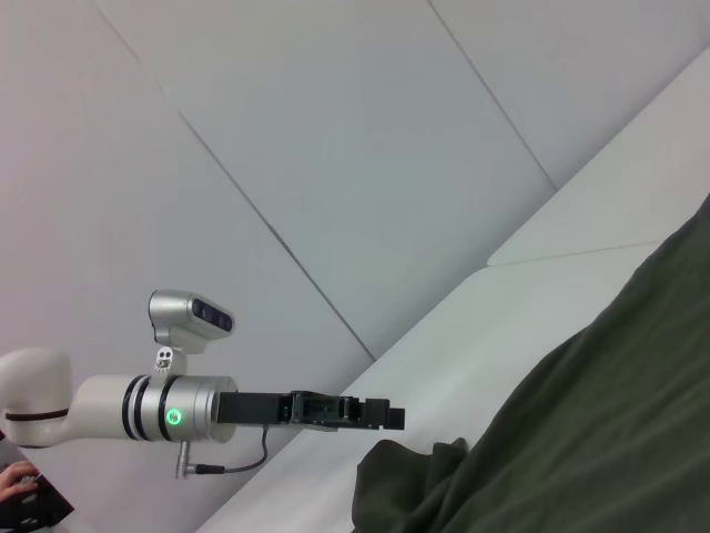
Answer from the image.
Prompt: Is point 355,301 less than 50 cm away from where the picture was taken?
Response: No.

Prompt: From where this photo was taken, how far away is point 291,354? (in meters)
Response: 0.93

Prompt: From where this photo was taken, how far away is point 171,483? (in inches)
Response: 35

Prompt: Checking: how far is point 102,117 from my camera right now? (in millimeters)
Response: 854

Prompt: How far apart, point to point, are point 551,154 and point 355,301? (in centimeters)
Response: 39

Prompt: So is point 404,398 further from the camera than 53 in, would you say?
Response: No.

